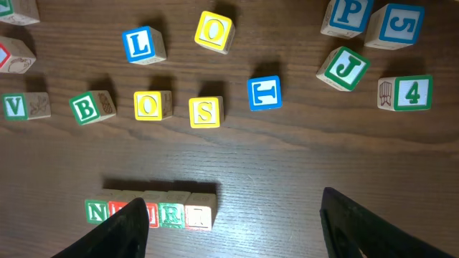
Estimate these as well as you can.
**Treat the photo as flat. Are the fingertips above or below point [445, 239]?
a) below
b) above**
b

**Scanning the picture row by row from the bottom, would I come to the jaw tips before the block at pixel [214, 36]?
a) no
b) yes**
b

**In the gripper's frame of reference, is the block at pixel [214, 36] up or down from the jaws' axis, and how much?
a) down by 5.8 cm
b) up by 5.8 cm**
b

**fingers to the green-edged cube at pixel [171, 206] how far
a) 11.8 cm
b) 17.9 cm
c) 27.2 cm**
b

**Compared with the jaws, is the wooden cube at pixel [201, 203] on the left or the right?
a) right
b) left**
b

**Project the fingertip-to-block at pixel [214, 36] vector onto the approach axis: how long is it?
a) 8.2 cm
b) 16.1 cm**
b

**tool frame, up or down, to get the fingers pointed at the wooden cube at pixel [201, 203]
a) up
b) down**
b

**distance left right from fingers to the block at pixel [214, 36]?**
left by 1.3 cm

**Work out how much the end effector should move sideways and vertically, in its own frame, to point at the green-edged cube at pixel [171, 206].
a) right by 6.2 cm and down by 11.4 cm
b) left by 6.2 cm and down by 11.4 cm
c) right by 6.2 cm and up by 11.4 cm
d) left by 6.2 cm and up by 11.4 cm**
b

